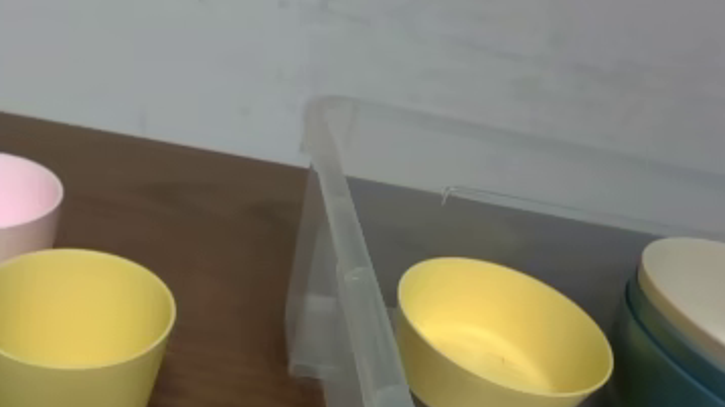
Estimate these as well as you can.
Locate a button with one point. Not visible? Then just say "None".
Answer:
None
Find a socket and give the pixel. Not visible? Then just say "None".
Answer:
None
Would you say the surface at (578, 110) sits under 31 centimeters away from the camera?
Answer:
no
